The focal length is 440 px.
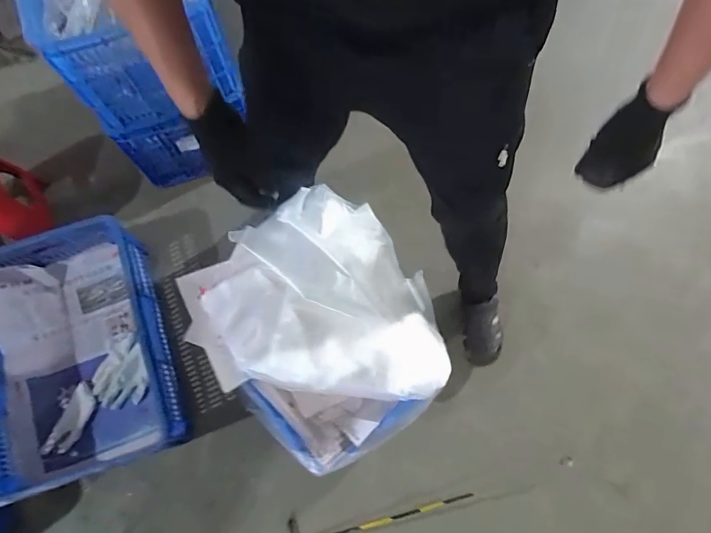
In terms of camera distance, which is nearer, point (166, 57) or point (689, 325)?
point (166, 57)

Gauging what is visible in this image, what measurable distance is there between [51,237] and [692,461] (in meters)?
1.886

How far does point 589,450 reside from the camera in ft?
4.533

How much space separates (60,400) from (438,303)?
3.403 feet

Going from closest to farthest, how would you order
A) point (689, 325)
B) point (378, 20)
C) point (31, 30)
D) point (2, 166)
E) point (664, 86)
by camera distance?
point (378, 20) → point (664, 86) → point (31, 30) → point (2, 166) → point (689, 325)

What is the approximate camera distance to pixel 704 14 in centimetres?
40.4

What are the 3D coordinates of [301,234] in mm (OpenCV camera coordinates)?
(-103, -60, 869)

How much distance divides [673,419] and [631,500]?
1.034ft

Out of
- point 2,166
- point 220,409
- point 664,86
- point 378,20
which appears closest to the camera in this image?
point 378,20

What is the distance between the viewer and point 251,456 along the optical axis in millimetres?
1104

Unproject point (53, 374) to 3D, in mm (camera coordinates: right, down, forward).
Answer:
(-810, 294, 1197)

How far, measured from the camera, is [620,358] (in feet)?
4.989

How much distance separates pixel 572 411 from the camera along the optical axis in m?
1.477

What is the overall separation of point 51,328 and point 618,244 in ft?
6.143

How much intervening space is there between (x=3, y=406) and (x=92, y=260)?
0.420 metres

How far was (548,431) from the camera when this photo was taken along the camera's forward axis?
4.787 ft

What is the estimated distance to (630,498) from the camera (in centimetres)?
123.3

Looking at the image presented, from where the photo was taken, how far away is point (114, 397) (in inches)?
45.53

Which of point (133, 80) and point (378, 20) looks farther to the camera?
point (133, 80)

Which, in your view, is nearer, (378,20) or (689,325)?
(378,20)

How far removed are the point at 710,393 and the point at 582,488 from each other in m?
0.515

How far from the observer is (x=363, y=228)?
0.934m

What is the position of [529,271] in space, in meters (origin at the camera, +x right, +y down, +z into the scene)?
(0.563, 0.019, 1.414)
